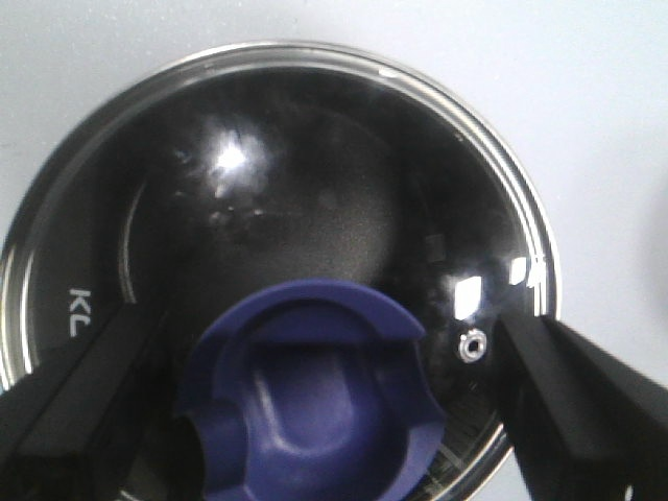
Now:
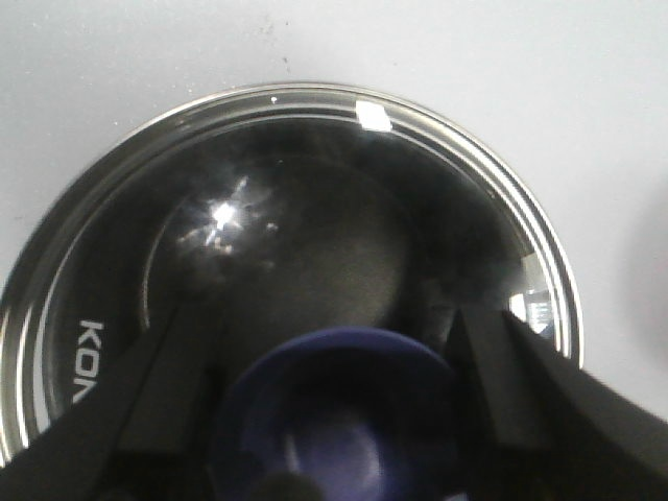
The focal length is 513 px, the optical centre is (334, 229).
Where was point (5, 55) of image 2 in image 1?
out of view
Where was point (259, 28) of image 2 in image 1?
out of view
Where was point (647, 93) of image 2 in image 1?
out of view
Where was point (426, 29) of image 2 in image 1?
out of view
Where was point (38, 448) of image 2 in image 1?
on the gripper
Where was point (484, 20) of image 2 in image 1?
out of view
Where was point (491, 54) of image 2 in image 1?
out of view
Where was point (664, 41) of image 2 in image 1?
out of view
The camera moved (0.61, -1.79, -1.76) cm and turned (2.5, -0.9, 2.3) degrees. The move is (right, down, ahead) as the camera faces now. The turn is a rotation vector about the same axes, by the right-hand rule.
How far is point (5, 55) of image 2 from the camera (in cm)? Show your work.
Same point in image 1: out of view, so can't triangulate
Depth by eye ≈ 22.0 cm
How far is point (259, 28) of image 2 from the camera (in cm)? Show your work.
Same point in image 1: out of view, so can't triangulate
Depth by eye ≈ 23.2 cm
